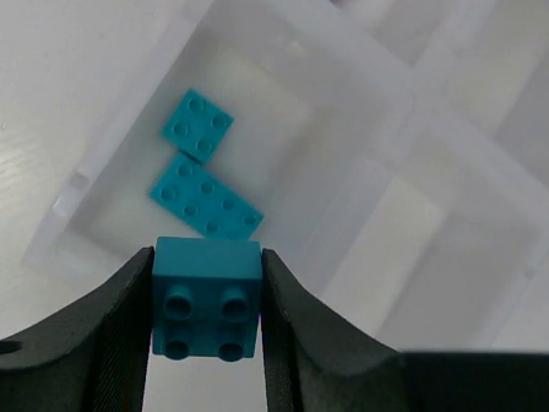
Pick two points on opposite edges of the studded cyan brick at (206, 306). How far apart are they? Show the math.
Actual size ≈ 3.3 cm
Endpoints: (205, 355), (208, 239)
Size in the image = sqrt((208 - 205)^2 + (355 - 239)^2) = 116 px
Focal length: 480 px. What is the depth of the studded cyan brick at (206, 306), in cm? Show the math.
Depth = focal length * actual size / size in the image = 480 * 3.3 / 116 = 13.7 cm
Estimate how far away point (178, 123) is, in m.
0.270
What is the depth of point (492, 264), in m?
0.281
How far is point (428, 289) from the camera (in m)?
0.313
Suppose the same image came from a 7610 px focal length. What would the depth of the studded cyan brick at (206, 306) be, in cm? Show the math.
Depth = focal length * actual size / size in the image = 7610 * 3.3 / 116 = 216.5 cm
